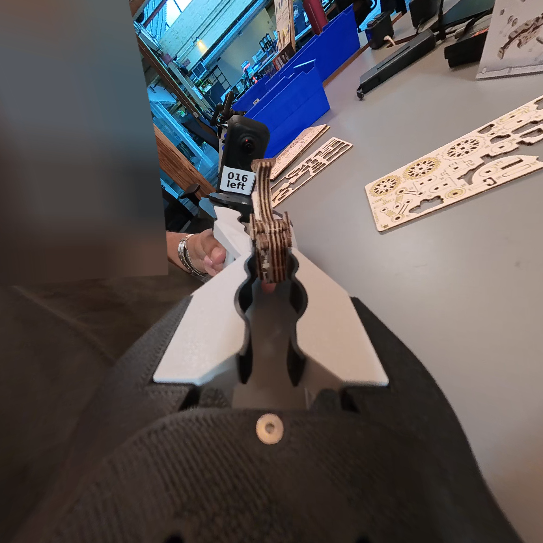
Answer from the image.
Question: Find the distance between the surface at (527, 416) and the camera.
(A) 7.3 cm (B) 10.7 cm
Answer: B

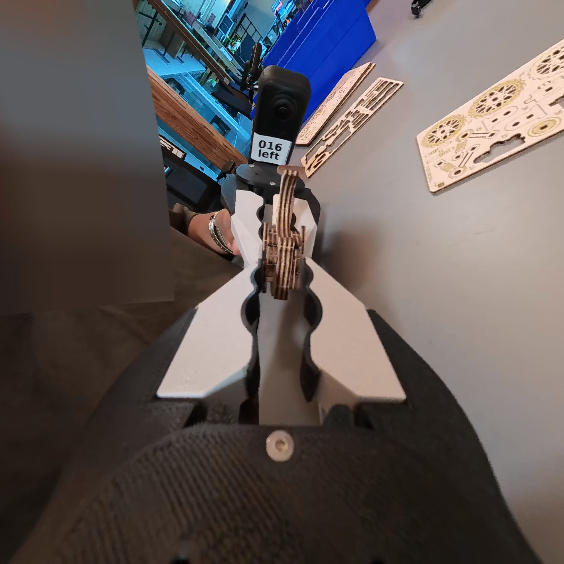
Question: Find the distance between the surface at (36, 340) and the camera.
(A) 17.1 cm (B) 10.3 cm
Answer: A

